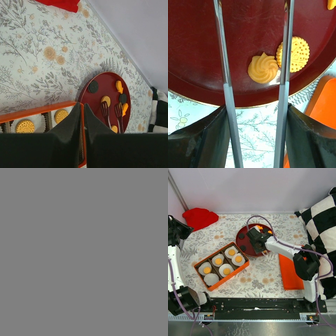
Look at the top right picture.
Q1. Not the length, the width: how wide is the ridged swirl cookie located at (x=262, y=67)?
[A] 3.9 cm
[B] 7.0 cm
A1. [A]

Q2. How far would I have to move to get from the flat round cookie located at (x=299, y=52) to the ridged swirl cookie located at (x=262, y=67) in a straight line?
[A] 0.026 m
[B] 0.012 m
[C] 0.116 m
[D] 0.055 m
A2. [D]

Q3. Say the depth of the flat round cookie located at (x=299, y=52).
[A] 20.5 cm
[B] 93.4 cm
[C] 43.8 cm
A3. [A]

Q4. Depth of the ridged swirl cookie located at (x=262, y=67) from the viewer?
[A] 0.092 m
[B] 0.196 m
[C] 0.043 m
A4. [B]

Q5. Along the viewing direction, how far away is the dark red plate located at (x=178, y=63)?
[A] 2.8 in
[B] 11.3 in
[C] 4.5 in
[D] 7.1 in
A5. [D]

